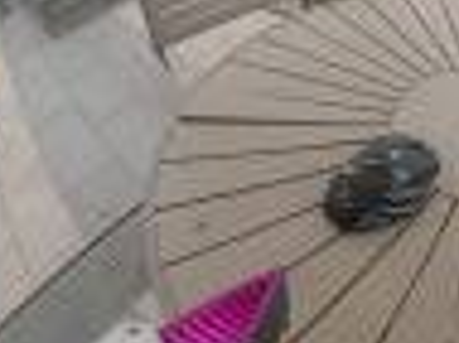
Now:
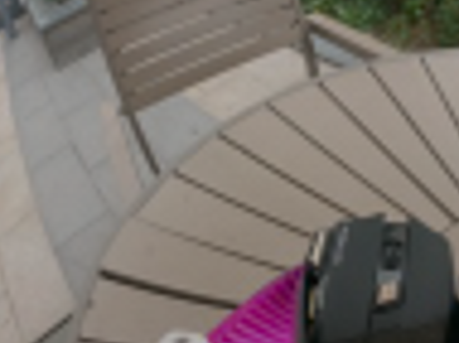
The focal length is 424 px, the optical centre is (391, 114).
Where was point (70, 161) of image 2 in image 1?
[74, 119]
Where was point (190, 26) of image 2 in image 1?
out of view
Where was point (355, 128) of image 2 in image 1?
[356, 30]
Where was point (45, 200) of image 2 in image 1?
[52, 154]
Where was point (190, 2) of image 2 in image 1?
out of view
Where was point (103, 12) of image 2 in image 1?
out of view
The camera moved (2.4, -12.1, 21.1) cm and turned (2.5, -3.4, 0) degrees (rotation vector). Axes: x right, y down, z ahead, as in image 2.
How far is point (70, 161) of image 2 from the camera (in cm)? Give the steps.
Same point in image 1: (74, 119)
Lens distortion: too large to triangulate
Estimated depth ≈ 151.8 cm
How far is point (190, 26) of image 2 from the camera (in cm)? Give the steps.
Same point in image 1: out of view, so can't triangulate
Estimated depth ≈ 85.2 cm
